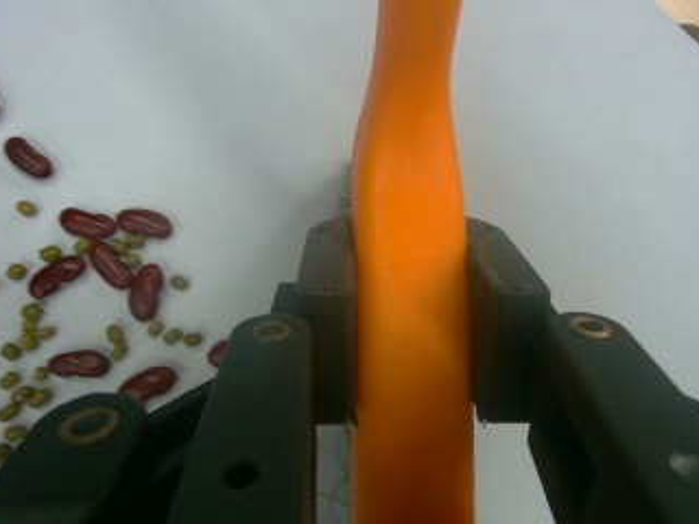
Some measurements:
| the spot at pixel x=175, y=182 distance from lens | 15.3 cm |
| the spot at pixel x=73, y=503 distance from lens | 4.9 cm |
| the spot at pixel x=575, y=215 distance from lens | 18.2 cm |
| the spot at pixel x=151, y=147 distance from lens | 15.3 cm |
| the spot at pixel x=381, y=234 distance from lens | 8.3 cm |
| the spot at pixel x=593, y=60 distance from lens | 19.7 cm |
